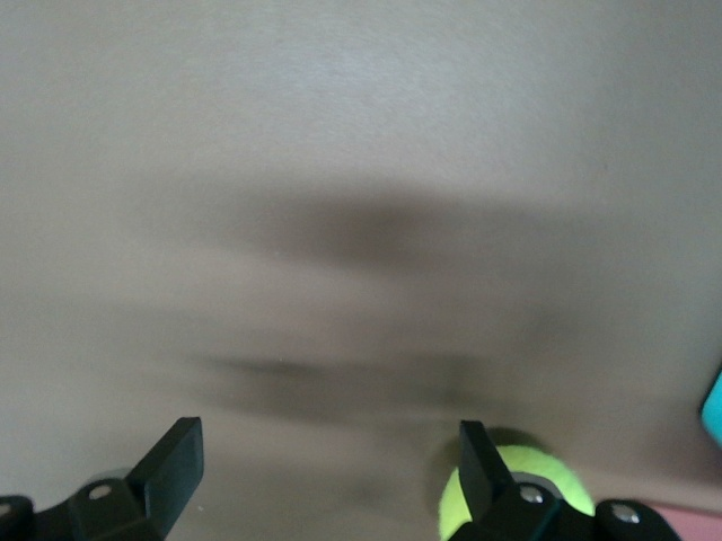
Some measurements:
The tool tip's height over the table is 0.050 metres.
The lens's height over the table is 0.189 metres.
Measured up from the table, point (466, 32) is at 0.000 metres.
